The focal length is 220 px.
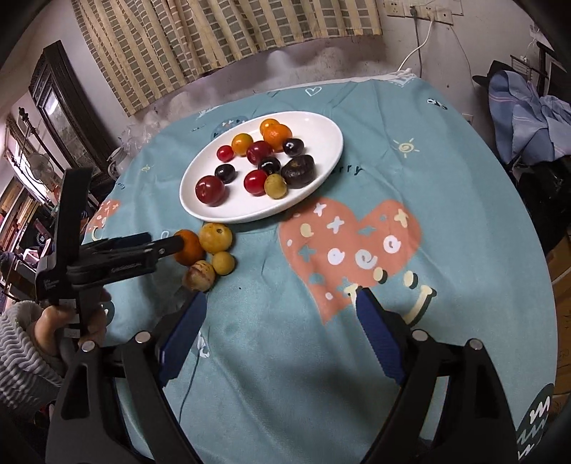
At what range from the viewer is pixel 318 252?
8.51 inches

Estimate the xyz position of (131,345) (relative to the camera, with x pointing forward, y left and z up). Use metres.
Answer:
(0.060, 0.057, -0.042)

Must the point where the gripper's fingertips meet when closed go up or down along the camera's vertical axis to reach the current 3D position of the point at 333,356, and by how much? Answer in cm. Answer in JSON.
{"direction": "down", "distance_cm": 6.4}

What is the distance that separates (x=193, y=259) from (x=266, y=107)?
39.3 cm

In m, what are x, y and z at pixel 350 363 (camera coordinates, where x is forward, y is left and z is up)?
(0.148, -0.055, -0.104)

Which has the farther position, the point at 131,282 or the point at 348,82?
the point at 348,82

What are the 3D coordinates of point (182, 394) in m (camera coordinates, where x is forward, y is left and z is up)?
(0.164, 0.104, -0.167)

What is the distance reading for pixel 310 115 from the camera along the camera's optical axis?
0.331 metres

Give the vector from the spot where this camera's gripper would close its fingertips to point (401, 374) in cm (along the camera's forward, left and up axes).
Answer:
(-7.3, -4.0, -1.2)

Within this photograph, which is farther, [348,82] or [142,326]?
[348,82]

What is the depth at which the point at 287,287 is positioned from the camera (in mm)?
207

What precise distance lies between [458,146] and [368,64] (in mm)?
840

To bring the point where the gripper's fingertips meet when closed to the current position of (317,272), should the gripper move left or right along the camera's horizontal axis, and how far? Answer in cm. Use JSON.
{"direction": "right", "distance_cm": 3.1}

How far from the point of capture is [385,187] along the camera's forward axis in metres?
0.229

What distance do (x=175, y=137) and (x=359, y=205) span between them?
0.579 meters

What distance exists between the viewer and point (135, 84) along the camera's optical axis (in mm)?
789

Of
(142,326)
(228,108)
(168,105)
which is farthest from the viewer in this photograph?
(168,105)

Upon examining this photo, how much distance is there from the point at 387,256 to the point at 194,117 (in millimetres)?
705

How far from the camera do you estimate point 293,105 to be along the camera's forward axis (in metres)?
0.434

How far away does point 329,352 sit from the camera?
0.522ft

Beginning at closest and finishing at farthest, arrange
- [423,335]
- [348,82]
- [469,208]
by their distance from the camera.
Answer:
[423,335], [469,208], [348,82]

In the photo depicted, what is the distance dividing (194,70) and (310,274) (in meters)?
0.989

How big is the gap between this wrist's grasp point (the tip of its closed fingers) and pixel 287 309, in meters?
0.073

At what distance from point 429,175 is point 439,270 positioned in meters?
0.124

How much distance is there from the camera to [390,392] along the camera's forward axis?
0.122m

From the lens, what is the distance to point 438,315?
5.52 inches

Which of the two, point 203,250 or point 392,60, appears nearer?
point 203,250
